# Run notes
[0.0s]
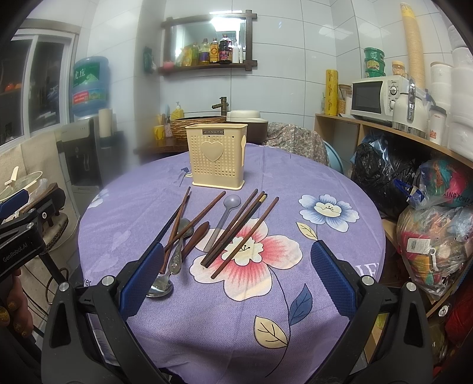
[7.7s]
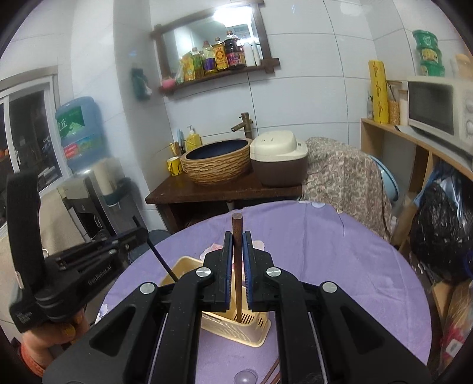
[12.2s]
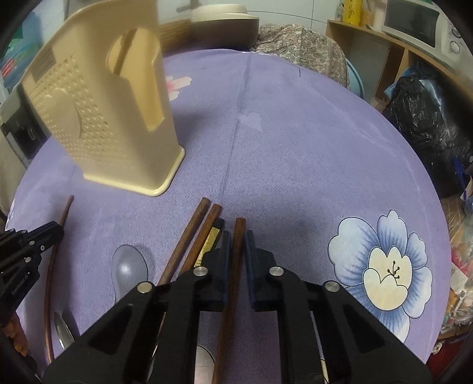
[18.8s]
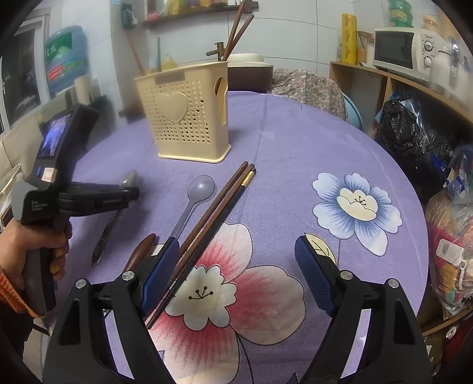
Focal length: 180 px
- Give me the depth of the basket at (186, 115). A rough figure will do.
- It's roughly 243 millimeters from the lens.
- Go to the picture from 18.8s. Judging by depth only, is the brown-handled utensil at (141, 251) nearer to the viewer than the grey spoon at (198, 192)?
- yes
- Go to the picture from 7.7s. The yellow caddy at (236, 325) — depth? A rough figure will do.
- 160 millimeters.
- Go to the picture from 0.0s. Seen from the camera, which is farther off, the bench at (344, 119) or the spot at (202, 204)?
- My answer is the bench at (344, 119).
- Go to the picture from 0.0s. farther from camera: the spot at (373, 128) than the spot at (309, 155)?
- no
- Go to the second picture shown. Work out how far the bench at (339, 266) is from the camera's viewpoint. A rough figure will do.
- The bench at (339, 266) sits about 335 millimeters away.
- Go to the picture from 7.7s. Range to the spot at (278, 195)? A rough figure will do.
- Maybe 725 millimeters.
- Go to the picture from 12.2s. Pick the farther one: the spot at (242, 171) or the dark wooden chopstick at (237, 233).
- The spot at (242, 171) is further away.
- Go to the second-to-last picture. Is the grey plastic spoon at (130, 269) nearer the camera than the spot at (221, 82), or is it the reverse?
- That's the grey plastic spoon at (130, 269).
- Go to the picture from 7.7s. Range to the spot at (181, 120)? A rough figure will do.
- Roughly 1129 millimeters from the viewpoint.
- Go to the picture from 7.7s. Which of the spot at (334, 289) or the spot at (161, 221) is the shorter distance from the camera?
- It looks like the spot at (334, 289) is nearer.
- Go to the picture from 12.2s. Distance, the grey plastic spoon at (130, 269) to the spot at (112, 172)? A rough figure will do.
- roughly 88 millimeters
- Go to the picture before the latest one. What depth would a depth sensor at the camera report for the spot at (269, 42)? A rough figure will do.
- Looks like 496 millimeters.
